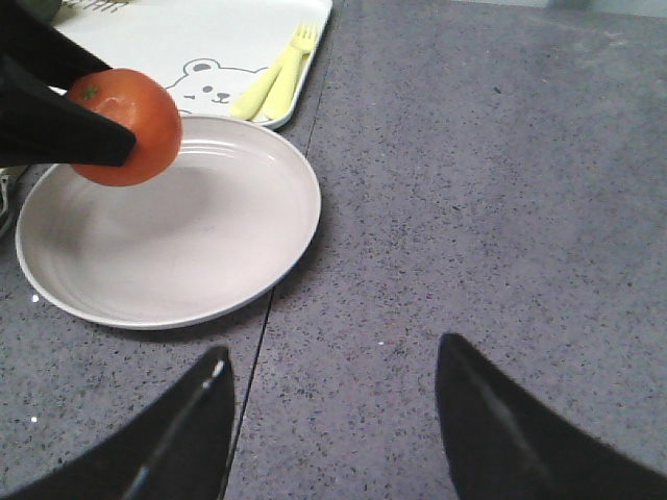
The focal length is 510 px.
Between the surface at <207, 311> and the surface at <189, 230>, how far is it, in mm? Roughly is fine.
About 94 millimetres apart.
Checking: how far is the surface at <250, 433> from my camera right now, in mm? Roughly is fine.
Its depth is about 271 millimetres.
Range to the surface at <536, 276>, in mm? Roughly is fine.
About 342 millimetres from the camera.
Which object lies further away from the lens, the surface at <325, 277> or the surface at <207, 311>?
The surface at <325, 277> is farther.
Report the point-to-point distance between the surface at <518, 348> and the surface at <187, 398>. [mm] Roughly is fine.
~258 millimetres
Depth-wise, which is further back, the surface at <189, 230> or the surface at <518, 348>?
The more distant is the surface at <189, 230>.
